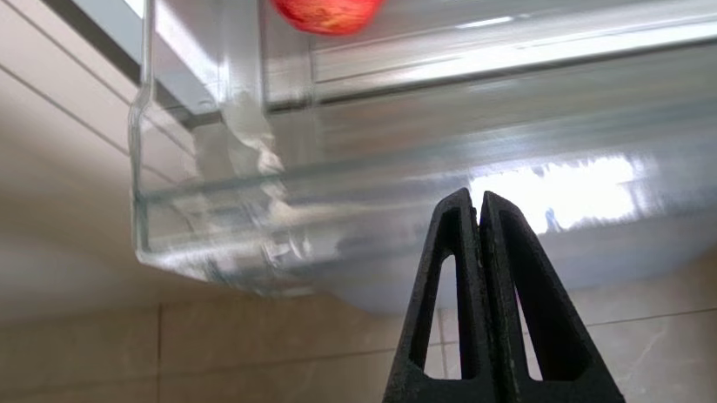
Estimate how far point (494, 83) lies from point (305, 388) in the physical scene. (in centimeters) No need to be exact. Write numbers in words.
ninety centimetres

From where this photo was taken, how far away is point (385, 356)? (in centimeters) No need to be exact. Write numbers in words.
one hundred fifteen centimetres

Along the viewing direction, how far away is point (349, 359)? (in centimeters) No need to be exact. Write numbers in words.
one hundred seventeen centimetres

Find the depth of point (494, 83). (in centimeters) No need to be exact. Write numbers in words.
forty-four centimetres

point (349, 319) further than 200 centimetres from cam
no

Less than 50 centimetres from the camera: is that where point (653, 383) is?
no

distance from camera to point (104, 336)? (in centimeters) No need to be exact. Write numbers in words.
one hundred thirty-one centimetres

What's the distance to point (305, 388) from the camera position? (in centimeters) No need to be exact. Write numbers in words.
one hundred eighteen centimetres

